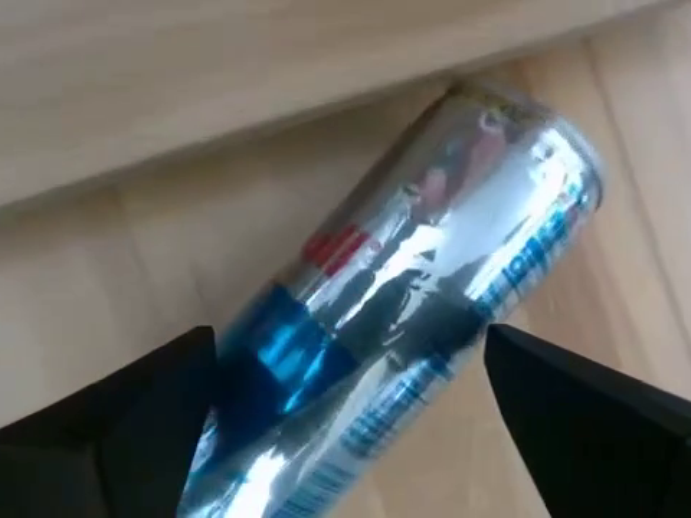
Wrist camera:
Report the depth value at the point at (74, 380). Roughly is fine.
approx. 15cm
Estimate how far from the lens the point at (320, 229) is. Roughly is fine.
approx. 12cm
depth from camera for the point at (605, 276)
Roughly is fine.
approx. 17cm
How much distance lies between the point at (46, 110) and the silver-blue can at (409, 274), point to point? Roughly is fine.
approx. 10cm
